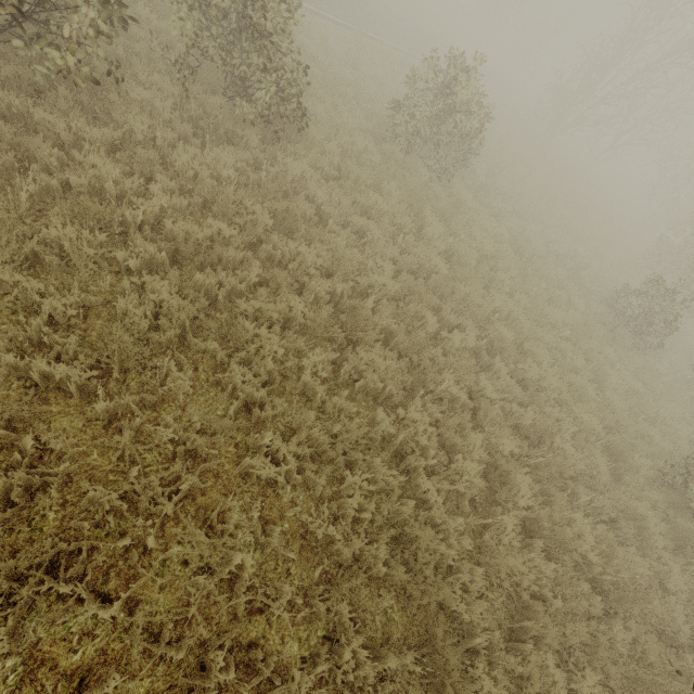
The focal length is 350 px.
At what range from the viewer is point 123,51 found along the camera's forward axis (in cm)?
665

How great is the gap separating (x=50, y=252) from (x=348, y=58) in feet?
44.4

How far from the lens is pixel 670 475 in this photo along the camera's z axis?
27.1 ft

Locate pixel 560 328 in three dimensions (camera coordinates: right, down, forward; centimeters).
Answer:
(586, -52, 954)

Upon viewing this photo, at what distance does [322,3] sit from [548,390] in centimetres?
1902

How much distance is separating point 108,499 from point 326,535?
2152mm

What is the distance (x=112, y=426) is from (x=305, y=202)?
16.1 feet

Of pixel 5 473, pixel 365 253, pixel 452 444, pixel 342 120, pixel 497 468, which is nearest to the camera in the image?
pixel 5 473

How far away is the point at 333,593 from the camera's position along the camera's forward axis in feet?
11.6

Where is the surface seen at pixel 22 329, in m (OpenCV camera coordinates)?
(-3.08, -0.17, 3.29)

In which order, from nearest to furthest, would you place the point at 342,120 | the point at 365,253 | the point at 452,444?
the point at 452,444, the point at 365,253, the point at 342,120

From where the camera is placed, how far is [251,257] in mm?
5582

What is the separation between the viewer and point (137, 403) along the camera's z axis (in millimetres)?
3752

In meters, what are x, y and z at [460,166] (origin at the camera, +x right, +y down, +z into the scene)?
(3.81, -6.06, 11.66)

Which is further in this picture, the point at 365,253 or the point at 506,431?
the point at 365,253

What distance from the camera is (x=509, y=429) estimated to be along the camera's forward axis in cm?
558

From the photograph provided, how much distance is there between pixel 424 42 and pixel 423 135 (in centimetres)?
1934

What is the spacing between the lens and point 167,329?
4.09m

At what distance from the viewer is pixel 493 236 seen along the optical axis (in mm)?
10867

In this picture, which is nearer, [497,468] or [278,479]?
[278,479]

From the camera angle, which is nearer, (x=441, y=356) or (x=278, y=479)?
(x=278, y=479)

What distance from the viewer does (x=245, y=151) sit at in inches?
278
